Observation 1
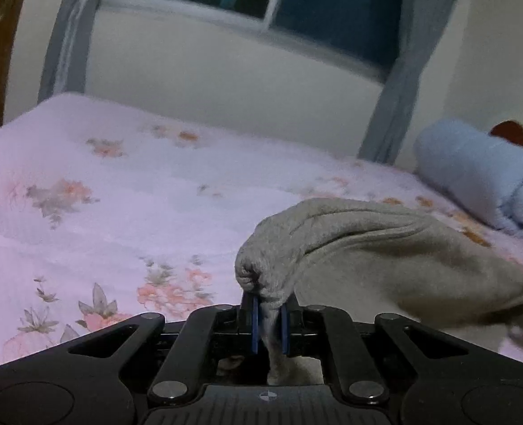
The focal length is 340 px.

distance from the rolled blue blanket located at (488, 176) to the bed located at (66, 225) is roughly 120.3 cm
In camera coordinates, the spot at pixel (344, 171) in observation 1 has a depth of 102.9 cm.
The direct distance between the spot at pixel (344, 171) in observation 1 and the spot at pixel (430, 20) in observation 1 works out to 132.7 cm.
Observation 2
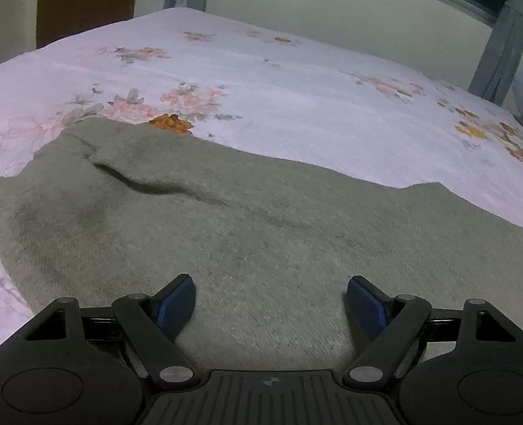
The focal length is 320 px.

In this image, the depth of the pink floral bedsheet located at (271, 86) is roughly 49.9 cm.
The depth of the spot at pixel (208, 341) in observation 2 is 14.7 cm.
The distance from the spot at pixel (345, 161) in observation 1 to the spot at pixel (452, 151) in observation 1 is 45.4 cm.
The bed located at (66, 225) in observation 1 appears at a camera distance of 37.3 cm.
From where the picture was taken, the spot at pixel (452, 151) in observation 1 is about 117.1 cm away.
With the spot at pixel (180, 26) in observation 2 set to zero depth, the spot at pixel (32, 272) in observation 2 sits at -70.3 cm.
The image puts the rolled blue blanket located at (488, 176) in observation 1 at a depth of 97.5 cm.
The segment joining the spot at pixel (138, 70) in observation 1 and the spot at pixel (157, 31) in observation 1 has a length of 21.1 cm.
